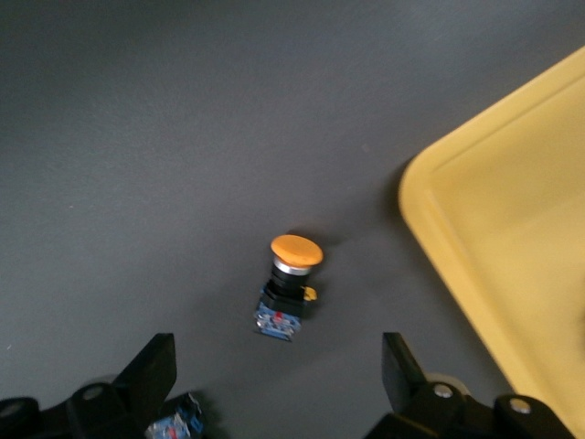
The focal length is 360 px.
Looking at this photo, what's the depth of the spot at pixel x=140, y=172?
I'd estimate 26.8 cm.
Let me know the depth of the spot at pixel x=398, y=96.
It's about 24.4 cm away.
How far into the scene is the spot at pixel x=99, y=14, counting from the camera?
23.9 cm from the camera.
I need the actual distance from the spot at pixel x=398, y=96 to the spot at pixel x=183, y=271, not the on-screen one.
approx 21.1 cm
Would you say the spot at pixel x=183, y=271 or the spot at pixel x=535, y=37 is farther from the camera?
My answer is the spot at pixel x=183, y=271.
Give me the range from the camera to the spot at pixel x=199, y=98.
Its depth is about 25.1 cm.
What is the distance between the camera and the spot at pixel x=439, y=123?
Around 24.7 cm.
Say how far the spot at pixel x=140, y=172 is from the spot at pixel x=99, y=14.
About 10.9 cm, straight-line.
